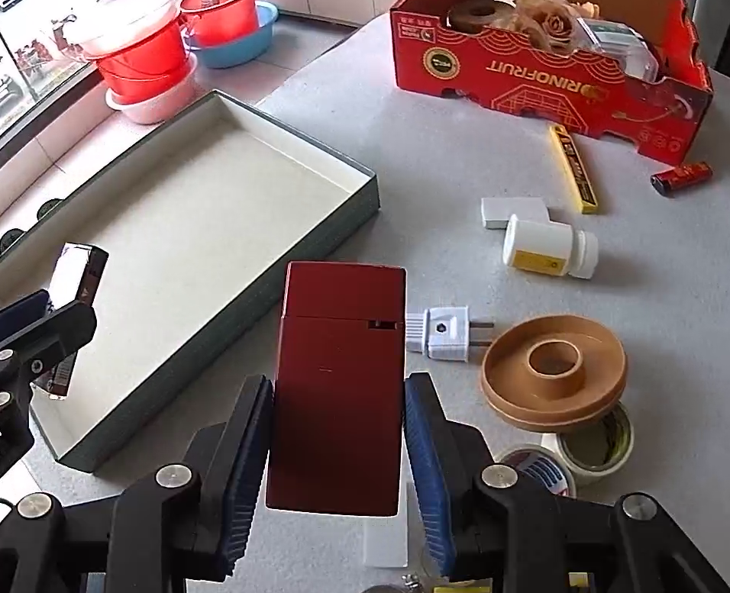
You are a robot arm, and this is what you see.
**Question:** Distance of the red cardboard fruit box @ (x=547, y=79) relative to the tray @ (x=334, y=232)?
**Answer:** 9.0 in

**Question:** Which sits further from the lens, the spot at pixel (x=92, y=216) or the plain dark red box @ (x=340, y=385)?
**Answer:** the spot at pixel (x=92, y=216)

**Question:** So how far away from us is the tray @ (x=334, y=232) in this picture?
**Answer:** 12.5 in

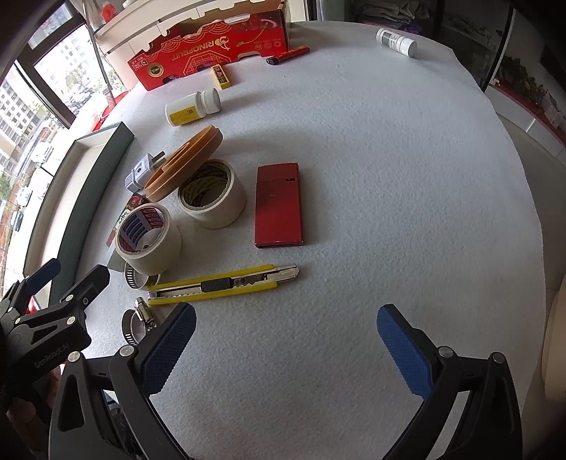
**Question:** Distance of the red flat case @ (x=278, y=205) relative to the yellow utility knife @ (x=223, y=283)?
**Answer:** 2.7 in

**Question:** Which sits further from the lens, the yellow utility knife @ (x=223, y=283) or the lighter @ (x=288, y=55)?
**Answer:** the lighter

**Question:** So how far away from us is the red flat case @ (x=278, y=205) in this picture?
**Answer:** 6.2 in

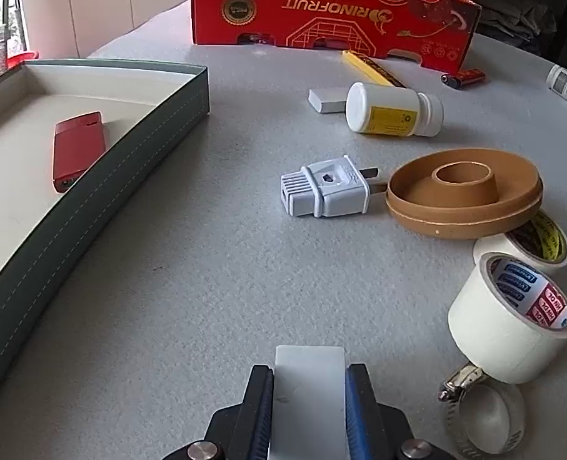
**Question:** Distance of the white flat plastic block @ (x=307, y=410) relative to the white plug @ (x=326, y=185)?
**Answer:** 4.5 in

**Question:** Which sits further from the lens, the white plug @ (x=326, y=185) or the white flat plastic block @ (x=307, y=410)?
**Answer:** the white plug

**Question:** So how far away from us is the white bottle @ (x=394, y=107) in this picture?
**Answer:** 9.3 in

